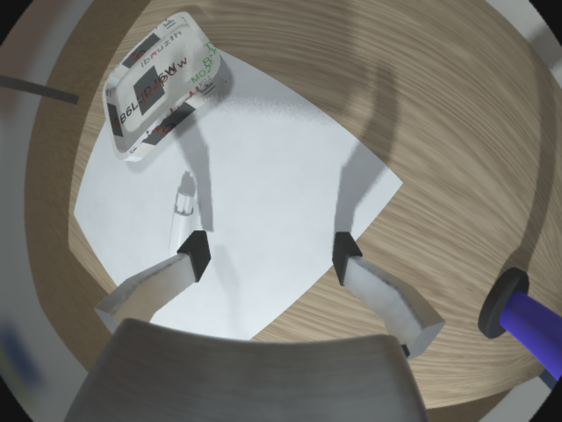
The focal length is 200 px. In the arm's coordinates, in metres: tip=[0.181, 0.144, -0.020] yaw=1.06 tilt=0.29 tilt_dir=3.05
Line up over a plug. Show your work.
Plug: pixel (181, 222)
Where the gripper would land: (272, 243)
Error right in the image ~ -0.070 m
Error up in the image ~ 0.016 m
Image right, in the arm's axes = (cos(yaw), sin(yaw)) = (cos(1.06), sin(1.06)) = (0.489, 0.872)
Image up, in the arm's axes = (-sin(yaw), cos(yaw)) = (-0.872, 0.489)
Move = error right * image right + error up * image up = -0.070 * (0.489, 0.872) + 0.016 * (-0.872, 0.489) = (-0.048, -0.053) m
New position = tip + move = (0.181, 0.144) + (-0.048, -0.053) = (0.133, 0.091) m
Length of the move = sqrt((-0.048)**2 + (-0.053)**2) = 0.072 m
Lined up to begin with (within 0.02 m)? 0.072 >= 0.02, so no
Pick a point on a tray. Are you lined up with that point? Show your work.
Tray: pixel (160, 85)
Where the gripper would land: (272, 243)
Error right in the image ~ -0.114 m
Error up in the image ~ 0.147 m
Image right, in the arm's axes = (cos(yaw), sin(yaw)) = (cos(1.06), sin(1.06)) = (0.489, 0.872)
Image up, in the arm's axes = (-sin(yaw), cos(yaw)) = (-0.872, 0.489)
Move = error right * image right + error up * image up = -0.114 * (0.489, 0.872) + 0.147 * (-0.872, 0.489) = (-0.184, -0.028) m
New position = tip + move = (0.181, 0.144) + (-0.184, -0.028) = (-0.003, 0.116) m
Length of the move = sqrt((-0.184)**2 + (-0.028)**2) = 0.186 m
Lined up (within 0.02 m)? 0.186 >= 0.02, so no
